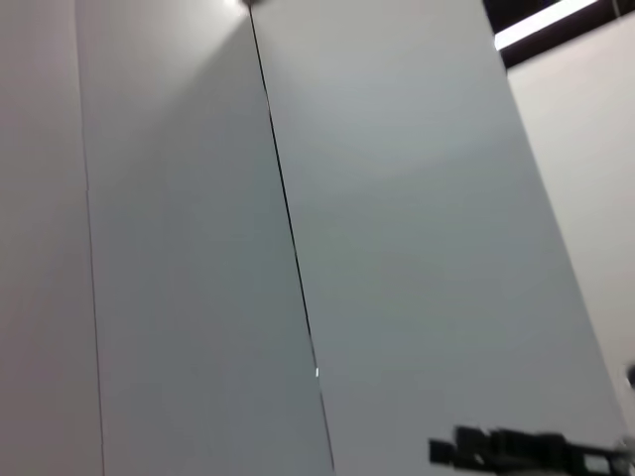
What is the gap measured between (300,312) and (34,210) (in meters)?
0.48

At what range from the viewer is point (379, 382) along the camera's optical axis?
0.91 metres

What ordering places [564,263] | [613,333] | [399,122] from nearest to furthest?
[564,263]
[399,122]
[613,333]

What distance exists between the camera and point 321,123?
104.7 centimetres

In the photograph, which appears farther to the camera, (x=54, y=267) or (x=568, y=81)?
(x=568, y=81)

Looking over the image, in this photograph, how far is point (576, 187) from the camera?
2198 mm

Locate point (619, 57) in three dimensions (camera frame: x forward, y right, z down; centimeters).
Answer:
(222.0, 112.3, -67.0)

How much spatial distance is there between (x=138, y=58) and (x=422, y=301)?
0.53 metres

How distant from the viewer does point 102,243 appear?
0.68 meters

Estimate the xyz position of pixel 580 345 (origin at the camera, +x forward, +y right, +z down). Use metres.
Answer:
(0.786, 0.348, 0.135)

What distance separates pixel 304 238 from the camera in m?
1.03

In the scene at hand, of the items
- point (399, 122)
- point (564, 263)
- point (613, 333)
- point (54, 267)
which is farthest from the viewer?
point (613, 333)

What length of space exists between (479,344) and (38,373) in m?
0.56

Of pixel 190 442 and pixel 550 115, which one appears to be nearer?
pixel 190 442

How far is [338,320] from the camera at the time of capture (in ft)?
3.17

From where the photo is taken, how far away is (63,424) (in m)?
0.57

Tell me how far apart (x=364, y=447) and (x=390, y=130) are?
19.47 inches

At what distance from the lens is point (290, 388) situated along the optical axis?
896mm

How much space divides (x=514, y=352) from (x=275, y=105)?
0.59 meters

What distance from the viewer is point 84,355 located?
2.007 ft

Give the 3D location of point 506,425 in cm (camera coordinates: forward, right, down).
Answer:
(80.9, 25.9, 24.6)

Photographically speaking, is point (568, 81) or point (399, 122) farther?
point (568, 81)

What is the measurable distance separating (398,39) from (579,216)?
4.746 ft
